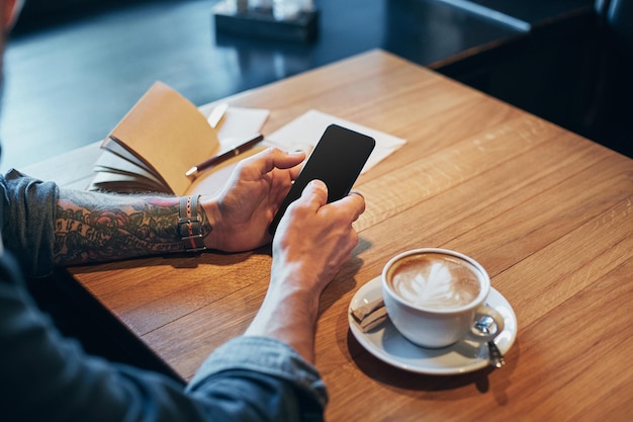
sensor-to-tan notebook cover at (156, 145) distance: 124.7 cm
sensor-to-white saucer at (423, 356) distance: 98.8 cm
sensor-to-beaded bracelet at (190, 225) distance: 114.3 cm
